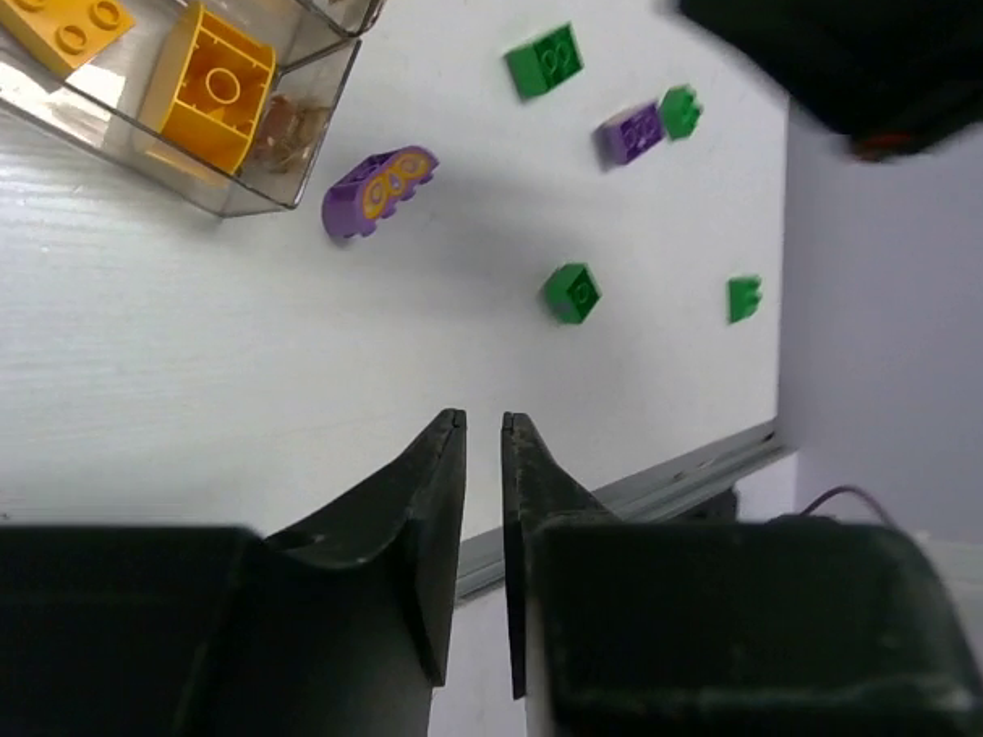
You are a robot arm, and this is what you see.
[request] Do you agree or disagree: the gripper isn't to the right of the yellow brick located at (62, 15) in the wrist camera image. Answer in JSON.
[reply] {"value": "disagree"}
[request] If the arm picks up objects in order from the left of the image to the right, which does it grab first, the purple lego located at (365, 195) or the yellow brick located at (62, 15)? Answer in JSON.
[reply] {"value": "the yellow brick"}
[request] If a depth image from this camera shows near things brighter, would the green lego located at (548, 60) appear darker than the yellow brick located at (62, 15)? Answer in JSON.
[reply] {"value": "yes"}
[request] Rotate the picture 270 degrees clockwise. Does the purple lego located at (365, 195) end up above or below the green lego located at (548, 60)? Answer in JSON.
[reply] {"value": "below"}
